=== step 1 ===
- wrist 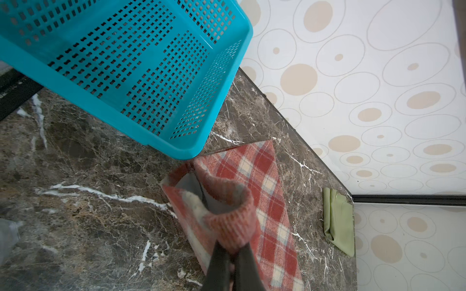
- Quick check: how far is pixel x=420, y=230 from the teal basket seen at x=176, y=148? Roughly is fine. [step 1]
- 1038 mm
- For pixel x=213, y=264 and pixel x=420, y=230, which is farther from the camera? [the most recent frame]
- pixel x=420, y=230
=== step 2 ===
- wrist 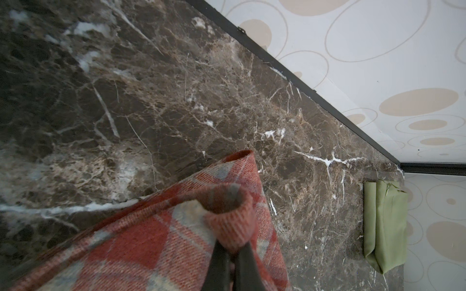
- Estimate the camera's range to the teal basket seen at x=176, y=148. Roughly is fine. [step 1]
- 210 mm
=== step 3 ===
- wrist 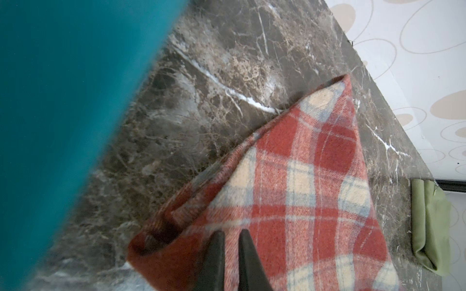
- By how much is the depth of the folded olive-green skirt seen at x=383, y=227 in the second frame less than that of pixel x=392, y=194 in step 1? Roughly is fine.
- 413 mm
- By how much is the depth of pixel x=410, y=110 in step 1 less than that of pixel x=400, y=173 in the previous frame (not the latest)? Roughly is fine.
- 97 mm
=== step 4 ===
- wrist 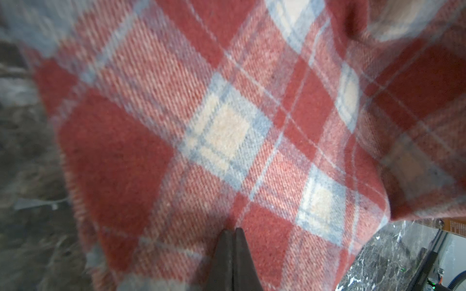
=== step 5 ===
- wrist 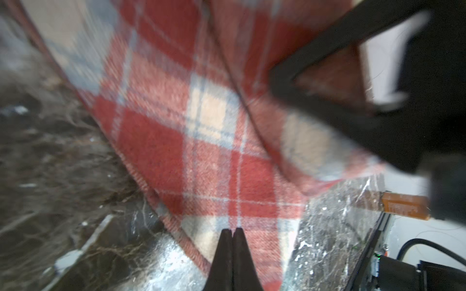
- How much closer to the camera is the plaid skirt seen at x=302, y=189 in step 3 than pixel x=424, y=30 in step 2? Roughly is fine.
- 37 mm
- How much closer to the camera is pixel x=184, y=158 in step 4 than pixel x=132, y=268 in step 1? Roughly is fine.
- 162 mm
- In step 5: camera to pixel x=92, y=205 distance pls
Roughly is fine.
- 87 mm
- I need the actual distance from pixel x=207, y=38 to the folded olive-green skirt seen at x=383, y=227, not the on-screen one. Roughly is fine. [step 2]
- 513 mm
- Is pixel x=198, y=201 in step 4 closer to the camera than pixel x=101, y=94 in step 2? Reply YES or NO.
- YES
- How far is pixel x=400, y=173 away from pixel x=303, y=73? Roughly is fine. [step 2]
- 550 mm
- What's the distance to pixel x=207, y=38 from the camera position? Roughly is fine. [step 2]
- 195 mm
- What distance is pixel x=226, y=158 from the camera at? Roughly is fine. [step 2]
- 193 mm
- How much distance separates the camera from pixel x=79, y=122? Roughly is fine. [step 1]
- 235 mm
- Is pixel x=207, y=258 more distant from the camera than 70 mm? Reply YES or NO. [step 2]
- YES
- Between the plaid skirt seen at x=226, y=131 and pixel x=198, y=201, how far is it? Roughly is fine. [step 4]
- 37 mm
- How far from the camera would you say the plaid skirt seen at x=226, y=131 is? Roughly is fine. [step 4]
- 89 mm
